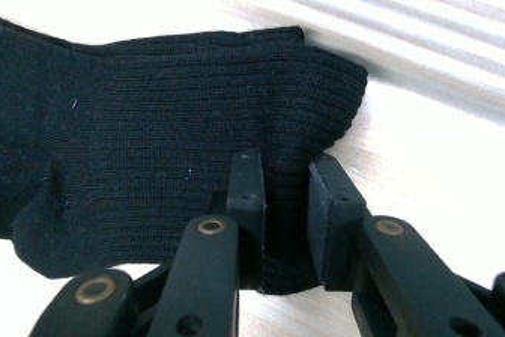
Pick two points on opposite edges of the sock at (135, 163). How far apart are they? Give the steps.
Physical size ≈ 7.2 cm
Edge pixels: (124, 262), (149, 55)
Size in pixels = √((149 - 124)² + (262 - 55)²) = 209 px
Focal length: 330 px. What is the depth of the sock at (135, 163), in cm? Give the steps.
Depth = focal length × physical size / size in pixels = 330 × 7.2 / 209 = 11.4 cm
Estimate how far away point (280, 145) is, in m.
0.09
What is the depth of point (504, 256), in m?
0.10
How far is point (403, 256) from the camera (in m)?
0.06
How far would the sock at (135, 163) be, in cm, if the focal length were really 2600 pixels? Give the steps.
Depth = focal length × physical size / size in pixels = 2600 × 7.2 / 209 = 89.6 cm
